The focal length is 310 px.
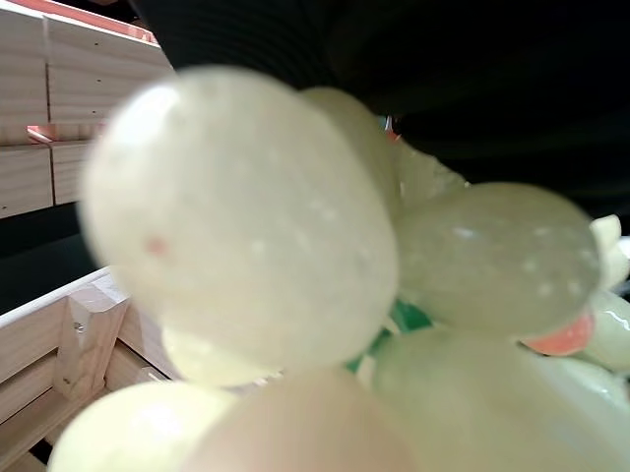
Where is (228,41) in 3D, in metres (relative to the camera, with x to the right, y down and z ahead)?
(-0.021, -0.048, 0.070)

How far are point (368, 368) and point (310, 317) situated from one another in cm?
2.0

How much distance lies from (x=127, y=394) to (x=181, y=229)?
5.5 cm

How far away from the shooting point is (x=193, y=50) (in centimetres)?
7.0

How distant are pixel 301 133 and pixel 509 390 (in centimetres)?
7.2

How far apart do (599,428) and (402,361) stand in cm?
4.0

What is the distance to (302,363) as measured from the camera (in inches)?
3.06

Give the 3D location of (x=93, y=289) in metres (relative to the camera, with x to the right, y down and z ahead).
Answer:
(-0.175, 0.027, 0.238)

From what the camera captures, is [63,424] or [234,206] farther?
[63,424]

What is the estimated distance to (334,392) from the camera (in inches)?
2.92

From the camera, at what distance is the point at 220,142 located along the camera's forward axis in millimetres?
63

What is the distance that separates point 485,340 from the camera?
6.8 centimetres

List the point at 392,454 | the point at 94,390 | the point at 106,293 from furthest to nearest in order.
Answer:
1. the point at 94,390
2. the point at 106,293
3. the point at 392,454

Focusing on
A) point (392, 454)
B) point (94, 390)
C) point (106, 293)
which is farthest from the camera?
point (94, 390)

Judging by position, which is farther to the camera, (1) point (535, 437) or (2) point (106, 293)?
(2) point (106, 293)

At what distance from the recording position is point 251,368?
81 mm

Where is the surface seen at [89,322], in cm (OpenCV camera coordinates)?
(-18.5, 5.4, 24.6)

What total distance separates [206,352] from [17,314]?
7.94 inches

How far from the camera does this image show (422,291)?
0.078 metres

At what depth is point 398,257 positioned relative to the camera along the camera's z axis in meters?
0.078

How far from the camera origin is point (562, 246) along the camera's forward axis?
70 millimetres

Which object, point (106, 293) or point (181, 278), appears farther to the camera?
point (106, 293)

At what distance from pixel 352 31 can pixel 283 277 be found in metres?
0.053
